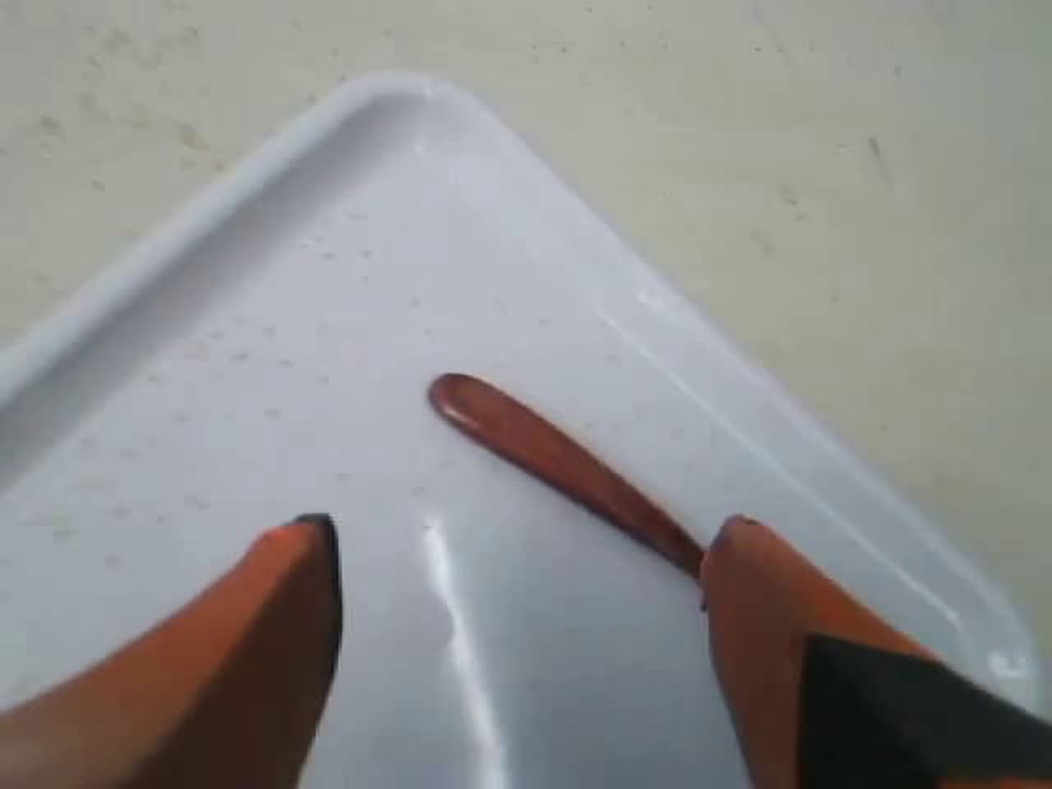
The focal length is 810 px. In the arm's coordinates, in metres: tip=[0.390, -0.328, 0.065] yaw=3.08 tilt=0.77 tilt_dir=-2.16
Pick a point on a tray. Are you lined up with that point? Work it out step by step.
Tray: at (227, 387)
Going straight down, the gripper lands at: (390, 582)
Gap right in the picture ≈ -0.039 m
Gap up in the picture ≈ 0.041 m
Picture right, in the arm's axes = (cos(yaw), sin(yaw)) = (cos(3.08), sin(3.08)) = (-0.998, 0.062)
Picture up, in the arm's axes = (-sin(yaw), cos(yaw)) = (-0.062, -0.998)
Move = gap right × picture right + gap up × picture up = -0.039 × (-0.998, 0.062) + 0.041 × (-0.062, -0.998) = (0.036, -0.043) m
Goal = tip + move = (0.390, -0.328) + (0.036, -0.043) = (0.426, -0.371) m
Length of the move = √(0.036² + (-0.043)²) = 0.056 m
Lined up (within 0.02 m)? 0.056 ≥ 0.02, so no
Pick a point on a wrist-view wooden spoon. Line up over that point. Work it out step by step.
Wrist-view wooden spoon: at (469, 403)
Going straight down, the gripper lands at: (390, 582)
Gap right in the picture ≈ 0.014 m
Gap up in the picture ≈ 0.040 m
Picture right, in the arm's axes = (cos(yaw), sin(yaw)) = (cos(3.08), sin(3.08)) = (-0.998, 0.062)
Picture up, in the arm's axes = (-sin(yaw), cos(yaw)) = (-0.062, -0.998)
Move = gap right × picture right + gap up × picture up = 0.014 × (-0.998, 0.062) + 0.040 × (-0.062, -0.998) = (-0.016, -0.039) m
Goal = tip + move = (0.390, -0.328) + (-0.016, -0.039) = (0.374, -0.367) m
Length of the move = √((-0.016)² + (-0.039)²) = 0.042 m
Lined up to begin with (within 0.02 m)? 0.042 ≥ 0.02, so no
